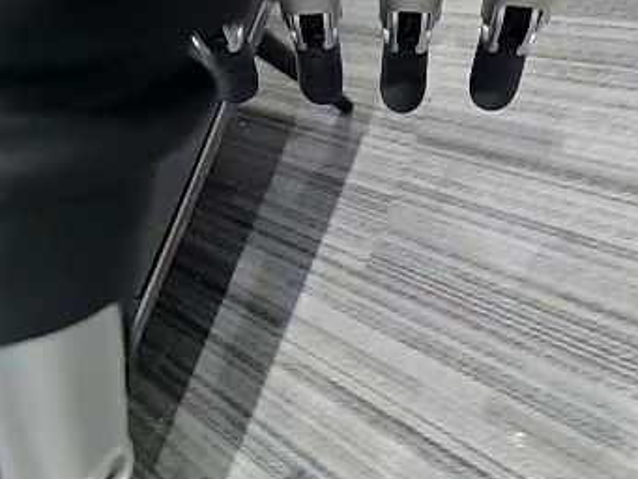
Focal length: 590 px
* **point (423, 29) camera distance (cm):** 16.7
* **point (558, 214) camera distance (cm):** 63.3
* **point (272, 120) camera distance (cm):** 94.0
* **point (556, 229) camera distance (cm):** 63.0
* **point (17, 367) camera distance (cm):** 7.1
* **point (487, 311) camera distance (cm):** 65.1
